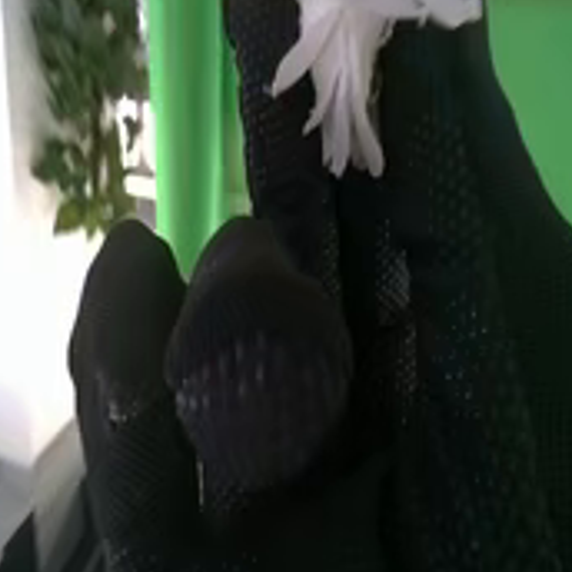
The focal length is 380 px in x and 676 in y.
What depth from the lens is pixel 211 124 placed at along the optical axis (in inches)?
45.25

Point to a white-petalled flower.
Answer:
(344, 84)

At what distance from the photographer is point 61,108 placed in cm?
231.9

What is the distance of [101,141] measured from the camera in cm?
252.8

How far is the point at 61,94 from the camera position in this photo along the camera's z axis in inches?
90.70
